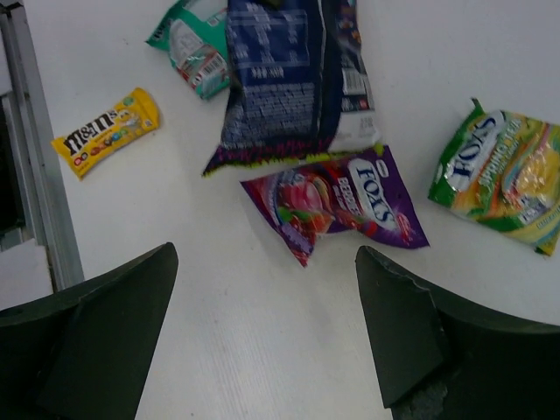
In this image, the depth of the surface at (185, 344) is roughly 38 cm.
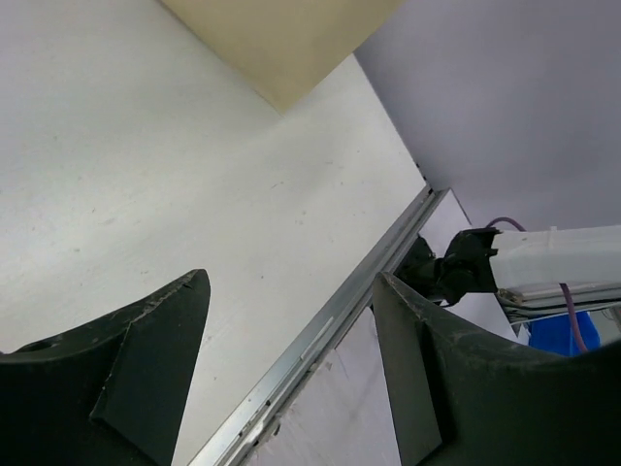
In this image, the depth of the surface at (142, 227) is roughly 35 cm.
